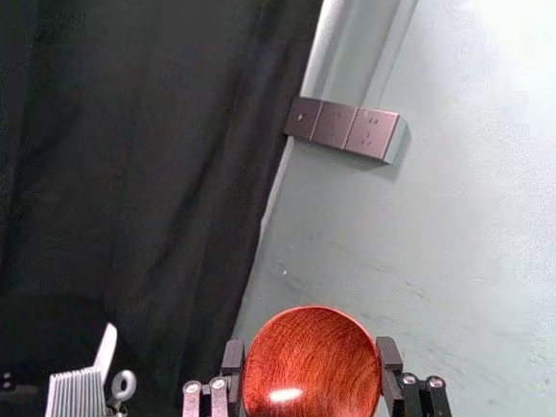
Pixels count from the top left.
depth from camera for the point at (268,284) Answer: It's roughly 886mm from the lens.
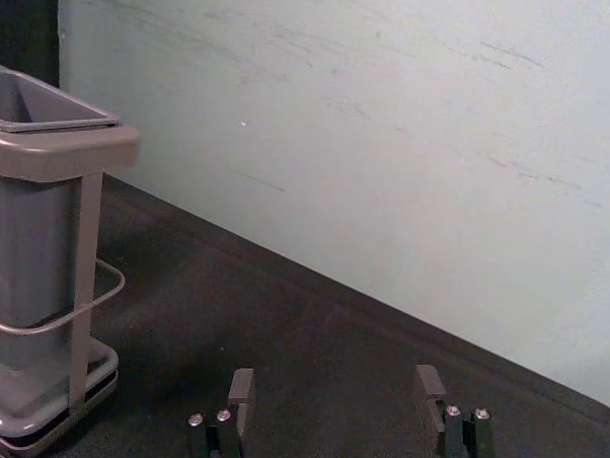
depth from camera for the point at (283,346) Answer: It's roughly 329mm from the lens.
